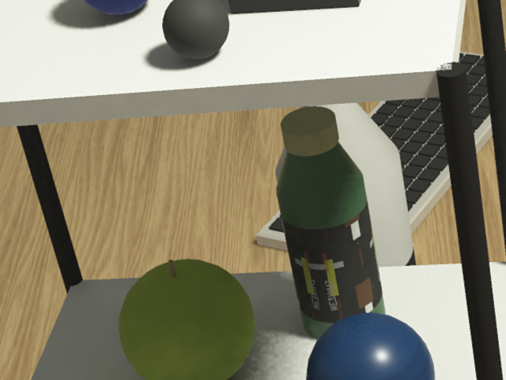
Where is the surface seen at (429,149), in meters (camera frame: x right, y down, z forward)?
(0.169, -0.039, 1.501)

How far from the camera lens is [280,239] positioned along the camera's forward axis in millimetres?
1426

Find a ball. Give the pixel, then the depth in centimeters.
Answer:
(195, 27), 66.5 centimeters

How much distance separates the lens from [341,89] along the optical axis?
0.652 metres

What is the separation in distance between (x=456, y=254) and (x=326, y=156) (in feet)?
1.847

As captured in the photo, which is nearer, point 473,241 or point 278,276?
point 473,241

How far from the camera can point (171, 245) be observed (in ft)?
4.829

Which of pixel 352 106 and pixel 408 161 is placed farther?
pixel 408 161

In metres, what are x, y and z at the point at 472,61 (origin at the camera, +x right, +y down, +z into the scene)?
(0.227, -0.133, 1.627)

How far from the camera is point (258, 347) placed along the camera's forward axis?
0.904 m

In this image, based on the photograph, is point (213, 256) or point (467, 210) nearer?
point (467, 210)

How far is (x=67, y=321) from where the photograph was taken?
95.9cm

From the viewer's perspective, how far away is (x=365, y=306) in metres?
0.886

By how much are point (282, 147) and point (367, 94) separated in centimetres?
93.3

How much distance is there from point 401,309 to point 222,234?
57.4 centimetres

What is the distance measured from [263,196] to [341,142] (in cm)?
45.8

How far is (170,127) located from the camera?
5.445 feet

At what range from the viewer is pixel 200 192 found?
1.541 meters
